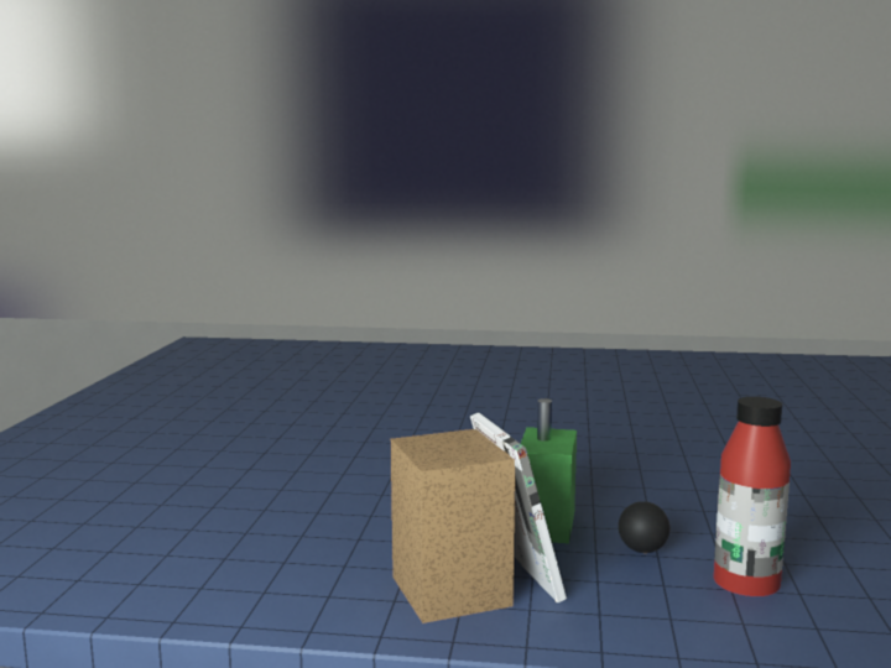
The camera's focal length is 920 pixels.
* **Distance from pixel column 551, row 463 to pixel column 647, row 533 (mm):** 90
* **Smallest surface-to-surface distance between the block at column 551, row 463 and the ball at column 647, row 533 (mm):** 38
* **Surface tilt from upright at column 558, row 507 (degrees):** 0
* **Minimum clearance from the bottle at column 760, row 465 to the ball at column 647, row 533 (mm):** 39
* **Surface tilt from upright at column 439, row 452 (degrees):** 90
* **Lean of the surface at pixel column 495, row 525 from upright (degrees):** 0
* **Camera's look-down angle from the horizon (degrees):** 12
